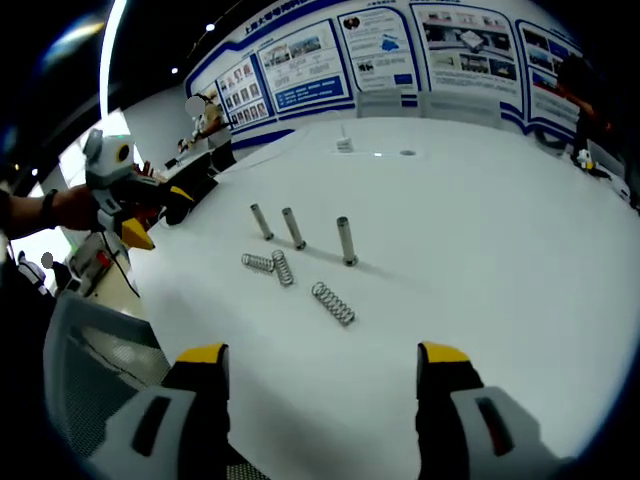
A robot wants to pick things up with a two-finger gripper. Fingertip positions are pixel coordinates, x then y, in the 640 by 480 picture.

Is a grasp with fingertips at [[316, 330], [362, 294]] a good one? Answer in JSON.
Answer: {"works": true}

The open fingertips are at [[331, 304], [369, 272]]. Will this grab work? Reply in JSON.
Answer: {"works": false, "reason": "finger_hits_object"}

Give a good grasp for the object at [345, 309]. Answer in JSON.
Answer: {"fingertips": [[317, 316], [346, 293]]}

